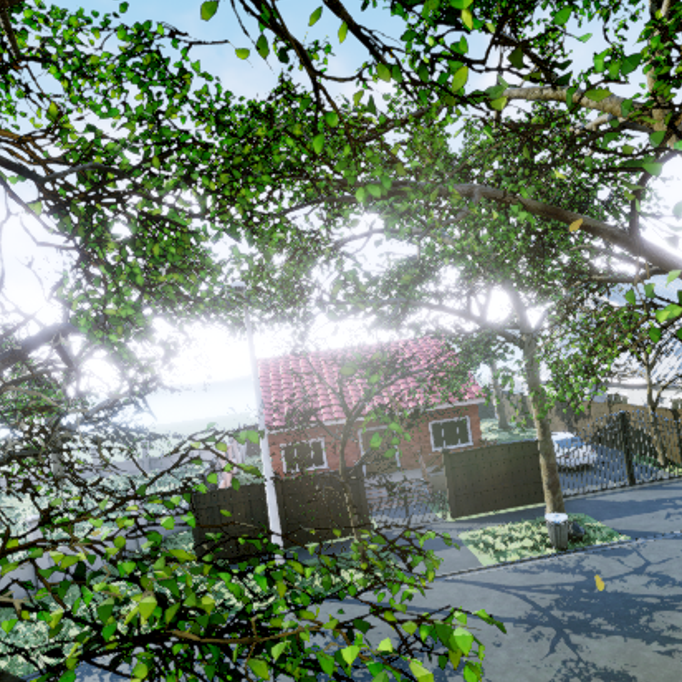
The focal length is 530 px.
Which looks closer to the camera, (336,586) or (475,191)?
(475,191)

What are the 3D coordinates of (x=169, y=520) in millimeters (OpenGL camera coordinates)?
(-1152, -1218, -3551)

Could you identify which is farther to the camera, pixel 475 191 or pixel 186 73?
pixel 475 191

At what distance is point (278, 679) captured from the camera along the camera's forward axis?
10832mm

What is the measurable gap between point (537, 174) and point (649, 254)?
2684 mm

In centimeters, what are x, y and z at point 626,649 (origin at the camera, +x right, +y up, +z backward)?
(565, -612, -1018)

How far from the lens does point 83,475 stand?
4041 centimetres

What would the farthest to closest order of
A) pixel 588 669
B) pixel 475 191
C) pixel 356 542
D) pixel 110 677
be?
pixel 110 677, pixel 588 669, pixel 475 191, pixel 356 542

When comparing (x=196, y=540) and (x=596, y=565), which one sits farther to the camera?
(x=196, y=540)

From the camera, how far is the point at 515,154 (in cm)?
975

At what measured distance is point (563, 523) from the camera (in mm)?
15323

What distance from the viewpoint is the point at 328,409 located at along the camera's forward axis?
2442 cm

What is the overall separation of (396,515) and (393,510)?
0.66 meters

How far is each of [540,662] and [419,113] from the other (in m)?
12.0

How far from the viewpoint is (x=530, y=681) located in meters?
9.64

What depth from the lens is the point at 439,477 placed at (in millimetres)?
22777

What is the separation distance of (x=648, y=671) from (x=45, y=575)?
35.5 ft

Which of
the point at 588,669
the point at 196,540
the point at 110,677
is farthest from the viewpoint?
the point at 196,540

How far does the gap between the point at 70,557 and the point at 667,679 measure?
1065 centimetres

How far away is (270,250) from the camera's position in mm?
6862

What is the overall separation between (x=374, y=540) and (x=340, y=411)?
19.8m

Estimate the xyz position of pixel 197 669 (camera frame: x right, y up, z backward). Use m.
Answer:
(-3.20, -7.38, -11.67)

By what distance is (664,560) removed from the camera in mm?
13842
